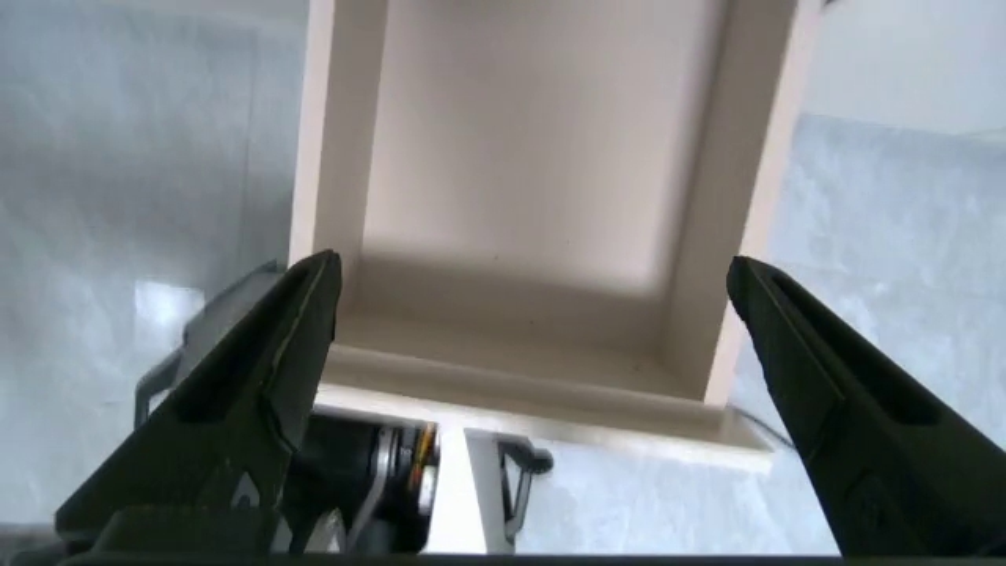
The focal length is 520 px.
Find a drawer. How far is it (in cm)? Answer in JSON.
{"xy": [543, 150], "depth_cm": 51.7}
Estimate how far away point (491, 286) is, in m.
0.532
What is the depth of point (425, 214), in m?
0.523
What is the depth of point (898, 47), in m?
0.515
